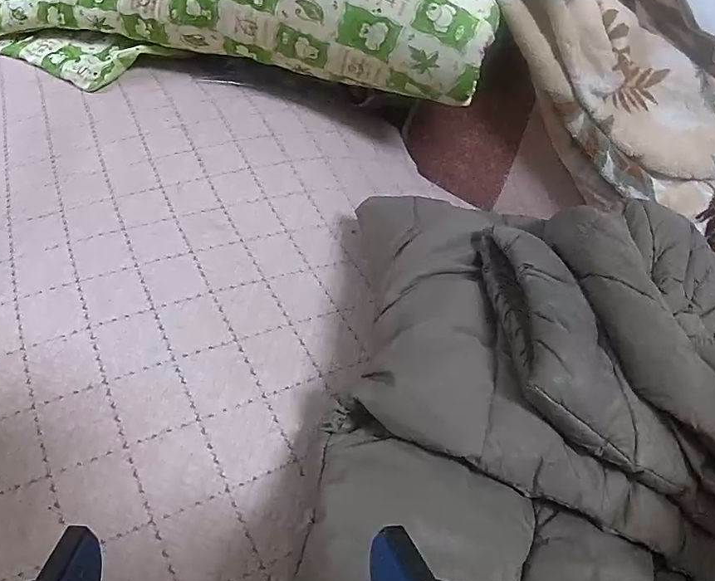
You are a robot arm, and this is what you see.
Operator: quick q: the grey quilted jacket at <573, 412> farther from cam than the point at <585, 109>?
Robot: No.
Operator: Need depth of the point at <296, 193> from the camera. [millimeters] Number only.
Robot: 370
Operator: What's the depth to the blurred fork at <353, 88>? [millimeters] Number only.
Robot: Blurred fork not found.
